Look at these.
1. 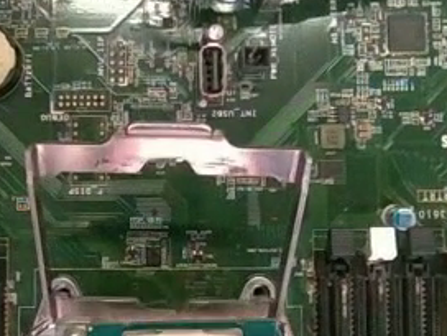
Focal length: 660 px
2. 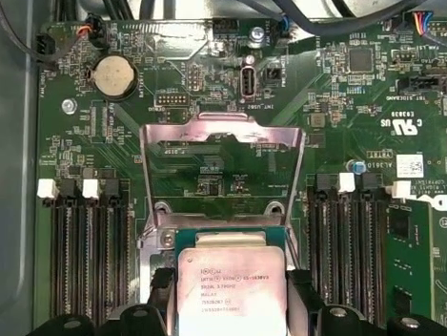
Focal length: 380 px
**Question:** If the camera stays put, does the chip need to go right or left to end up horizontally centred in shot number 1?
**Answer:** left

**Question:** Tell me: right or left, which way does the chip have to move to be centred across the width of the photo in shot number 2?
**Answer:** left

